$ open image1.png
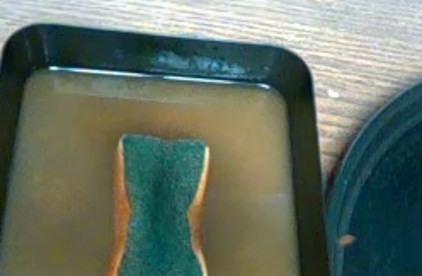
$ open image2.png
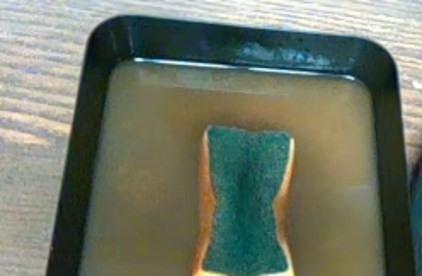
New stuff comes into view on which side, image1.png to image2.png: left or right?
Left.

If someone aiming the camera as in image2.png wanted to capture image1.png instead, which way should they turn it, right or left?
Right.

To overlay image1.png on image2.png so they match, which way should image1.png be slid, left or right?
Right.

